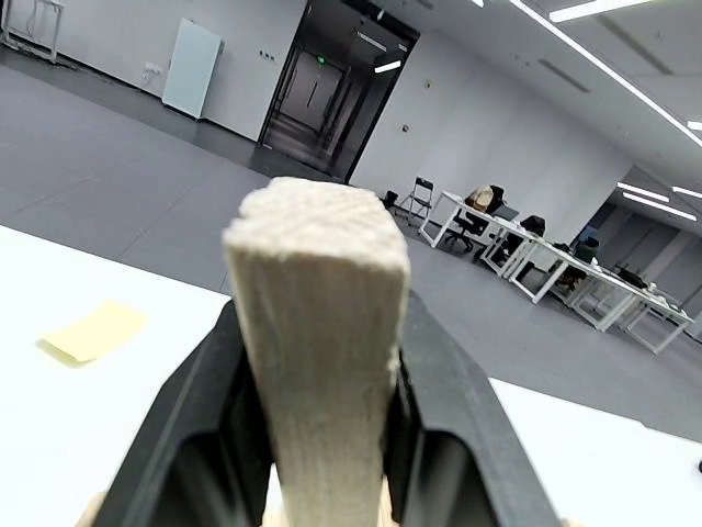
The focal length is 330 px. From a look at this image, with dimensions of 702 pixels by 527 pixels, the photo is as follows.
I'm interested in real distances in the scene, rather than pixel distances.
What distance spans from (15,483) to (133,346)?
14.0 centimetres

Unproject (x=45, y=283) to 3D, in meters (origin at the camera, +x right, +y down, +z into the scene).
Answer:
(-0.311, 0.011, 0.346)

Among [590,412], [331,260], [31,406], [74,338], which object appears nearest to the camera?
[331,260]

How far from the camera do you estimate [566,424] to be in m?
0.605

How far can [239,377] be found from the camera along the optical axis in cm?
6.1

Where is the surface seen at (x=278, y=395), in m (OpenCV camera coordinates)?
(-0.012, 0.022, 0.061)

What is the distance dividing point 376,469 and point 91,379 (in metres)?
0.314

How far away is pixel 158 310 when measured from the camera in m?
0.386

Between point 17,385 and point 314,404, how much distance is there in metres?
0.319

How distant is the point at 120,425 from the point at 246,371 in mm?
277

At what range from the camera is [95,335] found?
0.319 meters

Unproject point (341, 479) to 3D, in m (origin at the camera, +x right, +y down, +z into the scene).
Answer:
(0.000, 0.044, 0.072)

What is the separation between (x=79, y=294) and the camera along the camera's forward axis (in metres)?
0.354

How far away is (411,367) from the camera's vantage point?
0.199 ft

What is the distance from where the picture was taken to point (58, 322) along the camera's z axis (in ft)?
1.037

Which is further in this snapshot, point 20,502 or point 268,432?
point 20,502

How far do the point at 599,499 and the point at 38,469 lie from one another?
63.6 cm

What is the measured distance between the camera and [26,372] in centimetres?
26.5

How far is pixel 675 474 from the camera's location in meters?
0.620

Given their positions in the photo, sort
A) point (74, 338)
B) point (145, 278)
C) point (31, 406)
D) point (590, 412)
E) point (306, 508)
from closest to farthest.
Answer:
point (306, 508) → point (31, 406) → point (74, 338) → point (145, 278) → point (590, 412)

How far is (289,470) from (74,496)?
24.0cm

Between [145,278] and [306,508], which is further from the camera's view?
[145,278]

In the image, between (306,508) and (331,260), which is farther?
(306,508)
